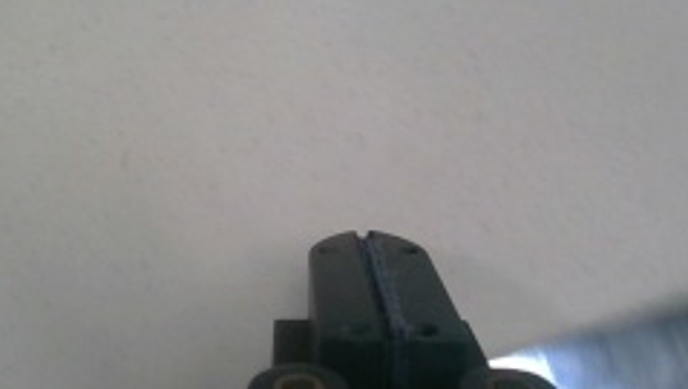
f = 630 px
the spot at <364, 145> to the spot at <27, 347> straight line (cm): 8
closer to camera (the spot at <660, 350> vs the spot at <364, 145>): spot at <660, 350>
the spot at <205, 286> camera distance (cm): 12
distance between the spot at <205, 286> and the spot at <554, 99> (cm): 8
